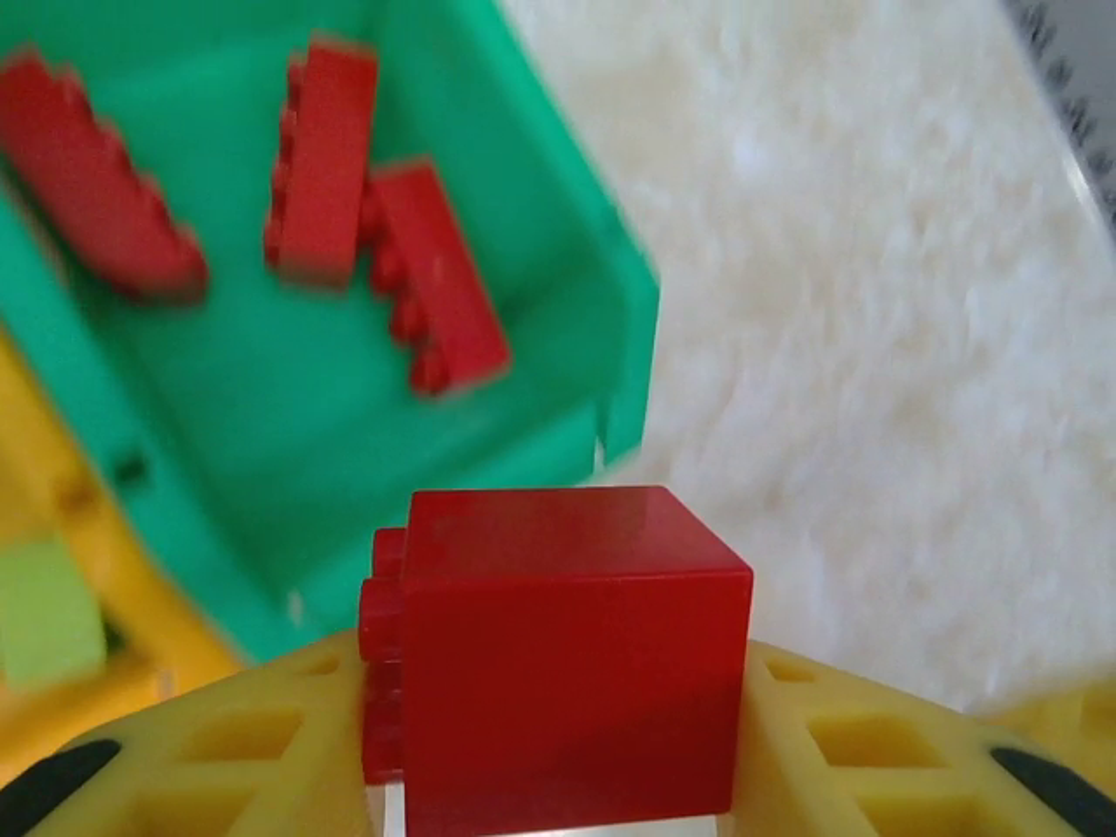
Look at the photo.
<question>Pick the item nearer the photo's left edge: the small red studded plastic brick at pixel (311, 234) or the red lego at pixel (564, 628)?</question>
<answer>the small red studded plastic brick</answer>
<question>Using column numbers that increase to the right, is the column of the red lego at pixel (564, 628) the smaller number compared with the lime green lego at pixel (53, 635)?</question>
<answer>no</answer>
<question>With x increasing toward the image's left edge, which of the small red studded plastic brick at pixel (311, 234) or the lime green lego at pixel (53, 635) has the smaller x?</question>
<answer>the small red studded plastic brick</answer>
